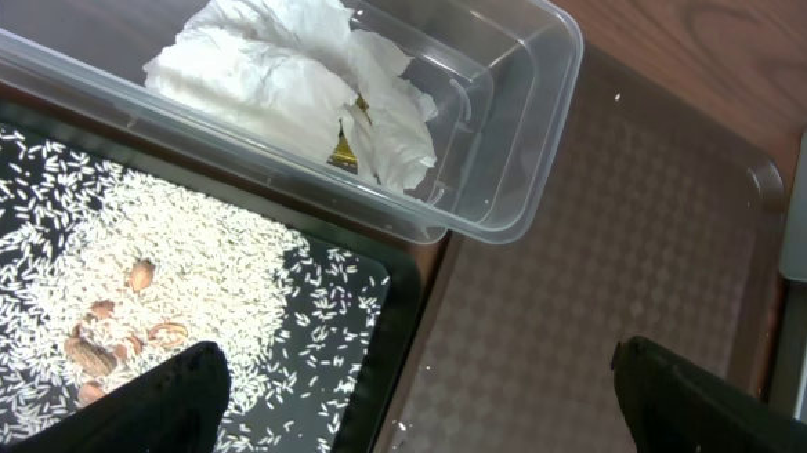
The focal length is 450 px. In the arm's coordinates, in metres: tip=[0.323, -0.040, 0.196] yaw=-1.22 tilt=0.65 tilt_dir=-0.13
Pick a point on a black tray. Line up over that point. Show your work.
Black tray: at (384, 261)
Going straight down, the gripper lands at: (311, 289)
Error right in the image ≈ 0.047 m
Error up in the image ≈ 0.018 m
Image right, in the arm's axes = (cos(yaw), sin(yaw)) = (cos(-1.22), sin(-1.22)) = (0.344, -0.939)
Image up, in the arm's axes = (-sin(yaw), cos(yaw)) = (0.939, 0.344)
Move = error right × image right + error up × image up = 0.047 × (0.344, -0.939) + 0.018 × (0.939, 0.344) = (0.033, -0.038) m
Target = tip + move = (0.323, -0.040) + (0.033, -0.038) = (0.356, -0.078) m
Length of the move = √(0.033² + (-0.038)²) = 0.050 m
Lined up to begin with (within 0.02 m)? 0.050 ≥ 0.02, so no
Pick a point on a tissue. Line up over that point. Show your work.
Tissue: at (268, 64)
Going straight down, the gripper lands at: (311, 289)
Error right in the image ≈ -0.032 m
Error up in the image ≈ 0.116 m
Image right, in the arm's axes = (cos(yaw), sin(yaw)) = (cos(-1.22), sin(-1.22)) = (0.344, -0.939)
Image up, in the arm's axes = (-sin(yaw), cos(yaw)) = (0.939, 0.344)
Move = error right × image right + error up × image up = -0.032 × (0.344, -0.939) + 0.116 × (0.939, 0.344) = (0.098, 0.070) m
Target = tip + move = (0.323, -0.040) + (0.098, 0.070) = (0.421, 0.030) m
Length of the move = √(0.098² + 0.070²) = 0.120 m
Lined up to begin with (within 0.02 m)? 0.120 ≥ 0.02, so no
